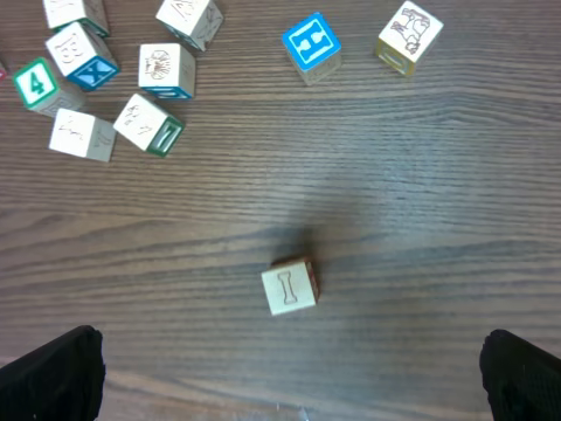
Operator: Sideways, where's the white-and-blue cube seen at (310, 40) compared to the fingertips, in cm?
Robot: The lateral offset of the white-and-blue cube seen at (310, 40) from the gripper fingertips is 0.5 centimetres right.
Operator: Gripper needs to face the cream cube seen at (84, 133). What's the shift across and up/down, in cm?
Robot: In the wrist camera view, aligning the jaws with the cream cube seen at (84, 133) takes a move of 15.4 centimetres left and 0.9 centimetres up.
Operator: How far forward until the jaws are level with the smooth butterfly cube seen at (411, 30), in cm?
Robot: For the fingertips to be even with the smooth butterfly cube seen at (411, 30), the arm must advance 19.1 centimetres.
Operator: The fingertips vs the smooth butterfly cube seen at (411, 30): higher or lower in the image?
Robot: In the image, the fingertips appear lower than the smooth butterfly cube seen at (411, 30).
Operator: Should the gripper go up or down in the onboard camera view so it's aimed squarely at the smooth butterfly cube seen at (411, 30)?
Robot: In the wrist camera image, pointing straight at the smooth butterfly cube seen at (411, 30) requires the gripper to move up.
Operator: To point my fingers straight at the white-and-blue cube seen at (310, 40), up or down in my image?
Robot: In the gripper's camera frame, the direction toward the white-and-blue cube seen at (310, 40) is up.
